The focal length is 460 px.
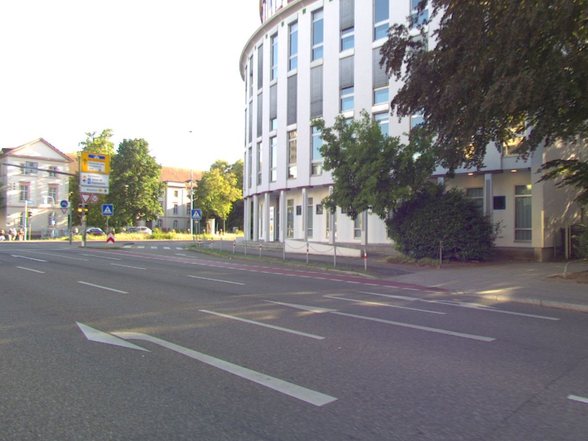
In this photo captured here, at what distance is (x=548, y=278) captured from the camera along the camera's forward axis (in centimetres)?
1294

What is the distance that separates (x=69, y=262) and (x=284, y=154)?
52.3ft

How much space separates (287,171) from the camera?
3082 cm

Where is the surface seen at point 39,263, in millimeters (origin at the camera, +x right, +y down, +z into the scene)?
(-9597, 1569, 17810)

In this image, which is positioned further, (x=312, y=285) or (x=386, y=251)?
(x=386, y=251)

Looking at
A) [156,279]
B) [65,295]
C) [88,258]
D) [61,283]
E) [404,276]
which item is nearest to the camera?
[65,295]

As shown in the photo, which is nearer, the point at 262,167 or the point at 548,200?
the point at 548,200

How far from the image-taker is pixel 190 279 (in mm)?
12989

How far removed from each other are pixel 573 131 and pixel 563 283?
4226 millimetres

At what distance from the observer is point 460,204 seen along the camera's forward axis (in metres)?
18.1

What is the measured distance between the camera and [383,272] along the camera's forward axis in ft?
54.1

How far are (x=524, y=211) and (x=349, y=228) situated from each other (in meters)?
10.4

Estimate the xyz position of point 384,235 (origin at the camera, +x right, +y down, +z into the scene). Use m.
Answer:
(5.37, 0.82, 26.49)

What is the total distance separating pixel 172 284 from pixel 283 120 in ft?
70.4

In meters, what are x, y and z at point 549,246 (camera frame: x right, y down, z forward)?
(11.09, 1.12, 19.16)

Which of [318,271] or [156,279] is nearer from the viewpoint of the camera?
[156,279]

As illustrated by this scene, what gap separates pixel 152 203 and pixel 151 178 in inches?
167

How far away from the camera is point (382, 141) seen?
704 inches

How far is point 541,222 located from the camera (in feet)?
60.7

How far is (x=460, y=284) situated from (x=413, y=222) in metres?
5.90

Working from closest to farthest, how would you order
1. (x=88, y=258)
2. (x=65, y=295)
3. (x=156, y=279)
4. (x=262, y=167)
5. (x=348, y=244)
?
(x=65, y=295), (x=156, y=279), (x=88, y=258), (x=348, y=244), (x=262, y=167)

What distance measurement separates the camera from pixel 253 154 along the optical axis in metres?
35.8

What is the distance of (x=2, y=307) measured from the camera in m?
7.94
